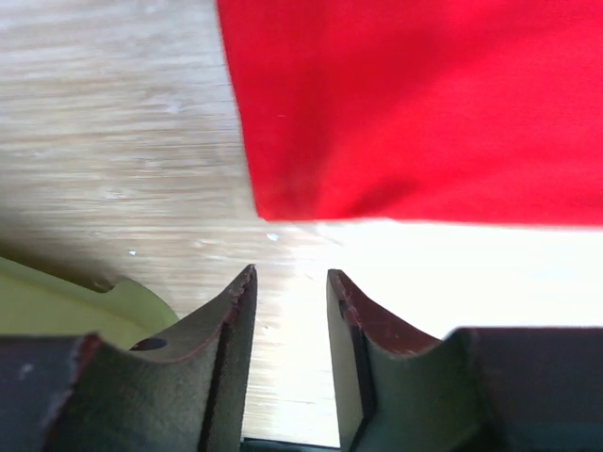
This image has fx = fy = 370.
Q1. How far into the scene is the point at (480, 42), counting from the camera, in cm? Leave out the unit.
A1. 10.5

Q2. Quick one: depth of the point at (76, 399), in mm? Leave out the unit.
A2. 32

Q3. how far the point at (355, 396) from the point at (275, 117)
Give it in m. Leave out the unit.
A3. 0.095

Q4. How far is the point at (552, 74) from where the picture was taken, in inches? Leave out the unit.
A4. 4.3

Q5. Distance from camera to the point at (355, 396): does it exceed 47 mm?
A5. yes

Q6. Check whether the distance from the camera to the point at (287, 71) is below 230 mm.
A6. yes

